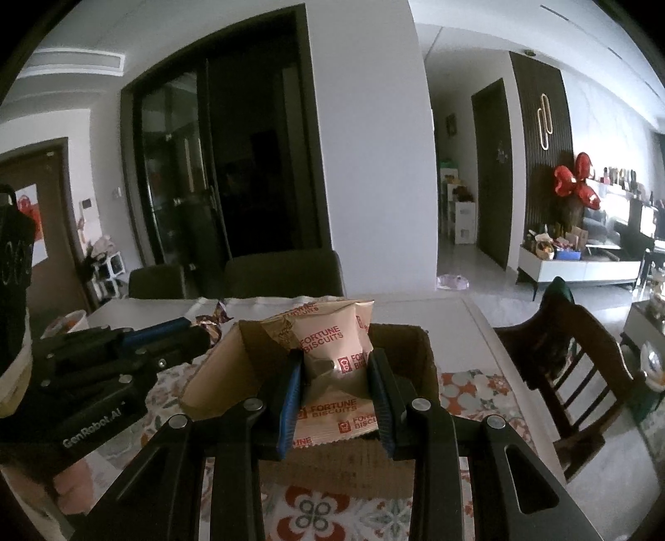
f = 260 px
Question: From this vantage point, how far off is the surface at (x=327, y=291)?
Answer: 72 cm

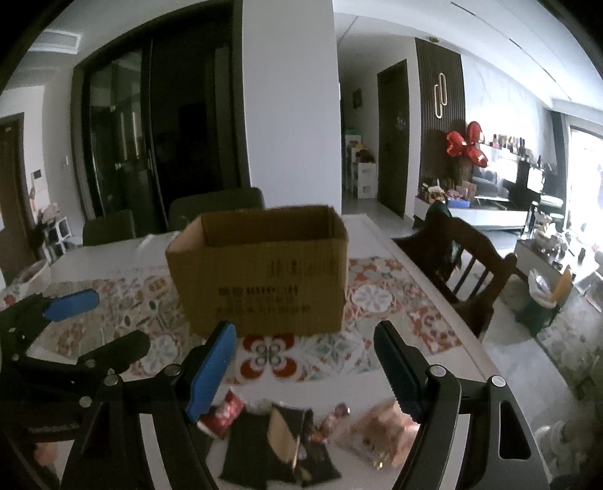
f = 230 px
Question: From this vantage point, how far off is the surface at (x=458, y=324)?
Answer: 32 cm

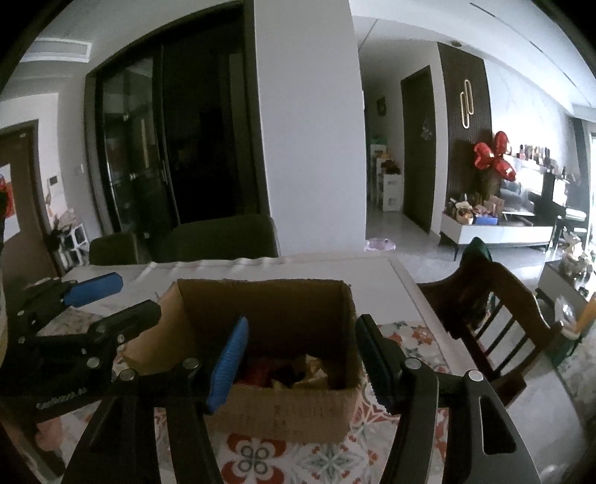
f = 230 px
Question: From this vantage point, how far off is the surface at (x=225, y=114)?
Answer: 127 cm

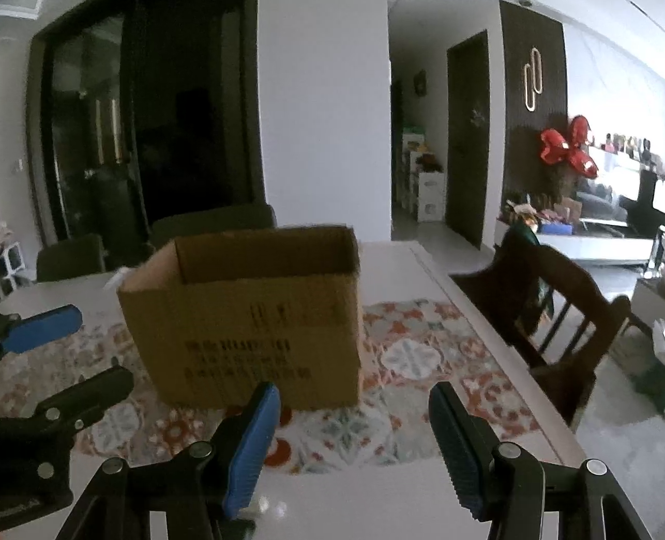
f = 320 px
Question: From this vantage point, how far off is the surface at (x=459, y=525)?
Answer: 17 cm

